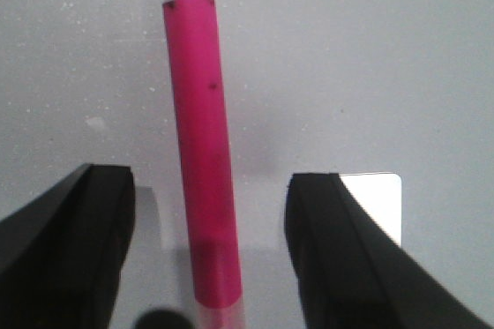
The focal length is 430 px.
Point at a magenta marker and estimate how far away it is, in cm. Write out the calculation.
Pixel: (190, 13)
Edges: (180, 160), (229, 154)
Apparent size = sqrt((229 - 180)^2 + (160 - 154)^2) = 49 px
True size ≈ 1.5 cm
Depth = focal length * true size / apparent size = 430 * 1.5 / 49 = 13.2 cm
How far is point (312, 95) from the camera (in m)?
0.143
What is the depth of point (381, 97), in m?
0.144
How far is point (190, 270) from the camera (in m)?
0.145
